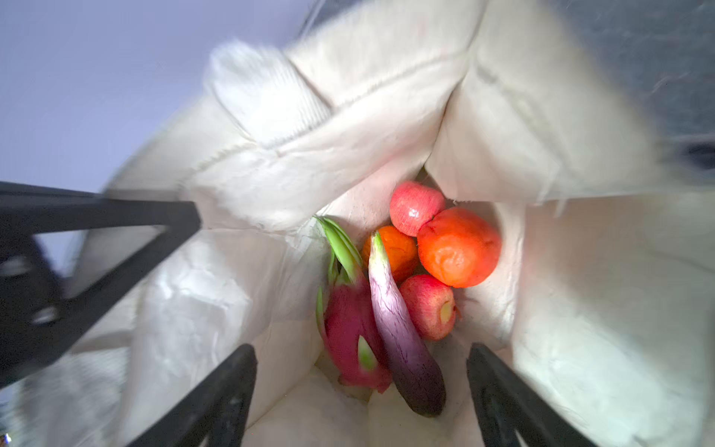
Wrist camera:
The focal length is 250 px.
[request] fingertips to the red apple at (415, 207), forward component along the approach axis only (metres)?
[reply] 0.175 metres
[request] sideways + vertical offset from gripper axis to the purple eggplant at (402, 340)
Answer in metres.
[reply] 0.040 metres to the right, 0.114 metres down
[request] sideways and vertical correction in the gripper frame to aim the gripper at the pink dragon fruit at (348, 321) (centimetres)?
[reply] 1.0 centimetres to the left, 11.8 centimetres down
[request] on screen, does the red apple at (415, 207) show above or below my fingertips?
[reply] above
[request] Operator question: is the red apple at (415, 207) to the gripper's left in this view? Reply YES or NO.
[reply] NO
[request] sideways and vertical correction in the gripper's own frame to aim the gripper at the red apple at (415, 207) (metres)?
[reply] 0.060 metres to the right, 0.023 metres down
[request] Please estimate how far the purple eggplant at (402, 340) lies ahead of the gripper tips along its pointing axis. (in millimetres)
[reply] 96 millimetres
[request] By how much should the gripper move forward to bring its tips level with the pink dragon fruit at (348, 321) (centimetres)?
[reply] 12.1 centimetres
